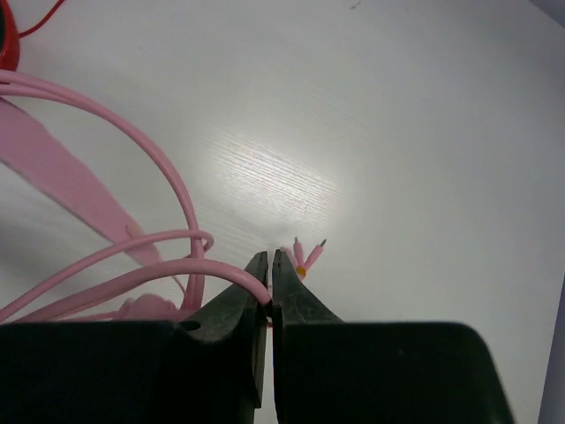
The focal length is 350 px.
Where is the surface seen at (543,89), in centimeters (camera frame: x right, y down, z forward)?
(40.6, -19.6, 54.1)

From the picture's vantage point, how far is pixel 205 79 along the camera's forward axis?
366 mm

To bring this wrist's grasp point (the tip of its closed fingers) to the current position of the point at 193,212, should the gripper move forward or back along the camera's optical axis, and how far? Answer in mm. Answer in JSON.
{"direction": "forward", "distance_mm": 202}

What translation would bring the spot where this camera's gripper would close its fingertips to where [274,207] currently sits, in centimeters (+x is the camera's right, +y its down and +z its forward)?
(-0.6, -2.7, 23.0)

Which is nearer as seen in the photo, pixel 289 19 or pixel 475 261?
pixel 289 19

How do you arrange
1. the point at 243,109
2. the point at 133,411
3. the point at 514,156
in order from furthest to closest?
the point at 514,156 → the point at 243,109 → the point at 133,411

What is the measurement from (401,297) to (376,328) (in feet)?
1.378

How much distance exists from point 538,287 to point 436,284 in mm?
186

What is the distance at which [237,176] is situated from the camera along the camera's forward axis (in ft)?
1.209

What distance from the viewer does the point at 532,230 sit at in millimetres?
507

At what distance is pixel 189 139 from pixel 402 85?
281 millimetres

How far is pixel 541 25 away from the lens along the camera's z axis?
55.2 centimetres

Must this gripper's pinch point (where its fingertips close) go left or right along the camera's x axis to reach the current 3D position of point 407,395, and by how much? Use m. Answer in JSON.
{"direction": "right", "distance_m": 0.016}

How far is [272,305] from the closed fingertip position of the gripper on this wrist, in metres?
0.059

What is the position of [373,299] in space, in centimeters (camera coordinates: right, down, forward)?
(10.5, 10.0, 40.9)

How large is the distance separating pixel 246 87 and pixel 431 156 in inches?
9.96

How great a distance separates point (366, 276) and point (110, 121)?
1.044ft

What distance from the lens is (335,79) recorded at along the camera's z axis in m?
0.417

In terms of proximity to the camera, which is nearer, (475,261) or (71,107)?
(71,107)

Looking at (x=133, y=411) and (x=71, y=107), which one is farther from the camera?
(x=71, y=107)

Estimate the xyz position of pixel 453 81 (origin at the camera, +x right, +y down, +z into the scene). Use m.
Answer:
(0.234, -0.184, 0.480)

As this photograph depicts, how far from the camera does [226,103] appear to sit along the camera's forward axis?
37.1cm

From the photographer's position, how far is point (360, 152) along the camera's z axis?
0.420m

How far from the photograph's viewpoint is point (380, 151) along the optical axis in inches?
16.90

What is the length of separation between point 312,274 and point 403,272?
0.400ft

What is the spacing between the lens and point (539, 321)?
1.628ft

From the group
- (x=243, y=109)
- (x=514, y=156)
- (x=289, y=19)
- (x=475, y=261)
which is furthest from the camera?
(x=514, y=156)
